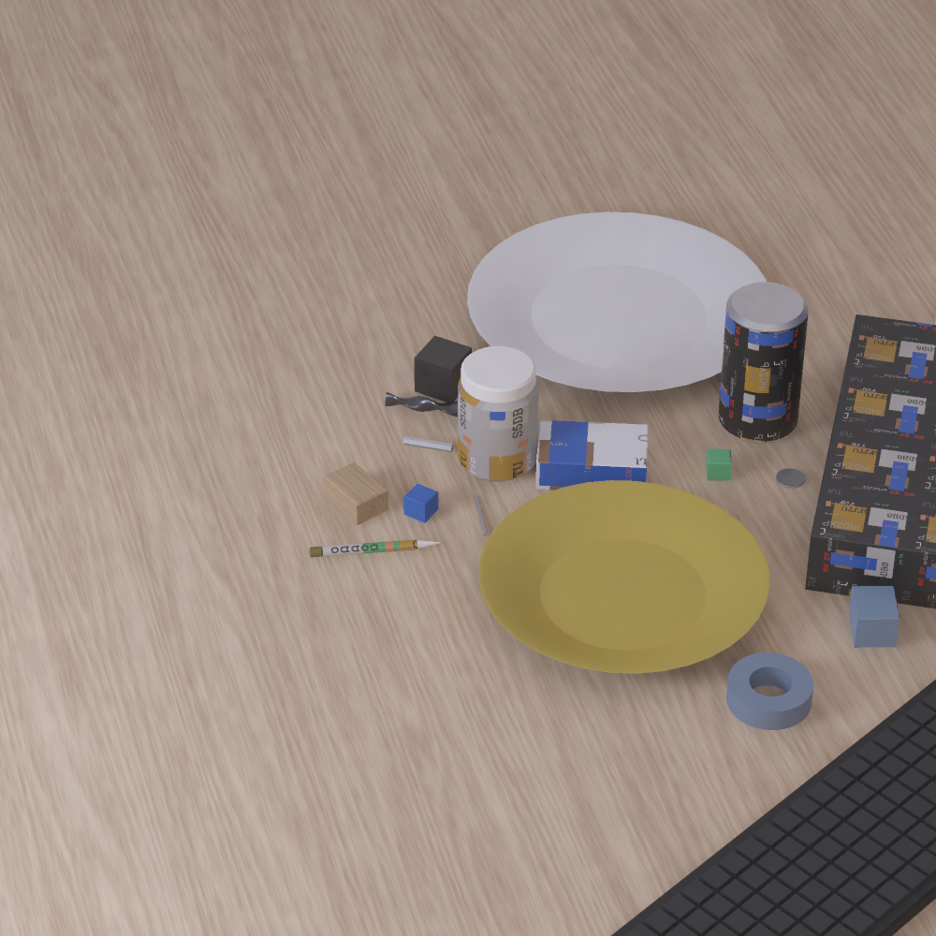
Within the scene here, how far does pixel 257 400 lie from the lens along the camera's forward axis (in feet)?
8.052

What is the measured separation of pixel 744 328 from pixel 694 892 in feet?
1.731

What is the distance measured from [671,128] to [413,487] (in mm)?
584

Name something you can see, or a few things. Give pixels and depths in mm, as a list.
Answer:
- coin (790, 478): 2374 mm

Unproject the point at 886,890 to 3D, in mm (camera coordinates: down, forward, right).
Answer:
(290, 2008, 288)

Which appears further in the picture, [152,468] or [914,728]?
[152,468]

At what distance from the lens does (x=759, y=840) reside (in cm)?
204.7

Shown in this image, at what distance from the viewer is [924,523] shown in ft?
7.375

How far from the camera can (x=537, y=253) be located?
102.23 inches

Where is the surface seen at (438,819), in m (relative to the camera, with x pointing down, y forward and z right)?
(0.250, 2.082, -0.021)

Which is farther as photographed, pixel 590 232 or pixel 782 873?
pixel 590 232

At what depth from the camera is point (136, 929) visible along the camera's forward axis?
2.001 meters

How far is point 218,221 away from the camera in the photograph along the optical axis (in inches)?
104.61

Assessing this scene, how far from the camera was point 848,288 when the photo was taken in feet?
8.465

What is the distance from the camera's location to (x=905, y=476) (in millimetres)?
2291

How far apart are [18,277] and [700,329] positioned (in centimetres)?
60.4

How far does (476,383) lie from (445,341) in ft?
0.498

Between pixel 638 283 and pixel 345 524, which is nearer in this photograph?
pixel 345 524
